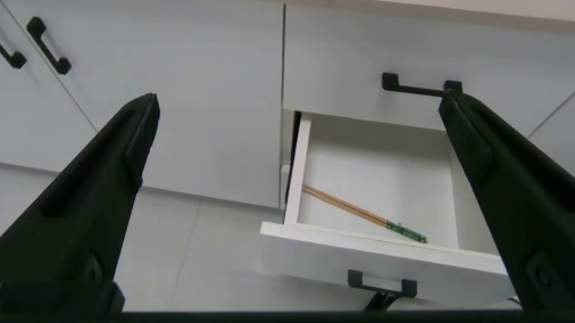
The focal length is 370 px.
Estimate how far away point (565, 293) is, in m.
0.074
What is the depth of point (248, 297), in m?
0.896
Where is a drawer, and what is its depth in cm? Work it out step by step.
Location: (521, 69)
Endpoints: (286, 58), (574, 89)
Size in the image = √((574 − 286)² + (89 − 58)²) = 290 px
Physical size ≈ 36.6 cm
Distance = focal length × physical size ÷ size in the image = 370 × 36.6 ÷ 290 = 46.7 cm
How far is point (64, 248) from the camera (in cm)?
7.1
